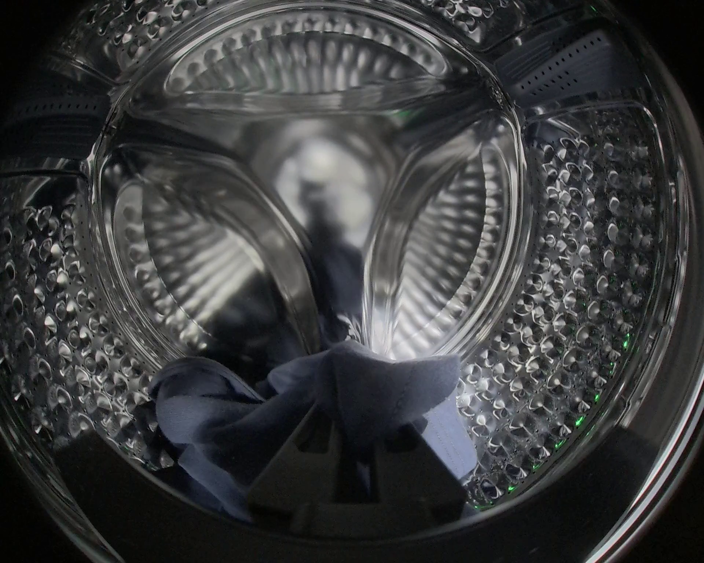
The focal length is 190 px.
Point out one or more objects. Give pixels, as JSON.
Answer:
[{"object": "drum", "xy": [601, 242]}]

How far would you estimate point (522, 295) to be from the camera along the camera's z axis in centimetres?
18.5

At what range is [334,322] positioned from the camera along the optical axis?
153 millimetres

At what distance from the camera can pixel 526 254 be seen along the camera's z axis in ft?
0.60

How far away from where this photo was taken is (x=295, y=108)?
0.10 meters

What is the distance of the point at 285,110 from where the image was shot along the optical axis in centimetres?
9.7
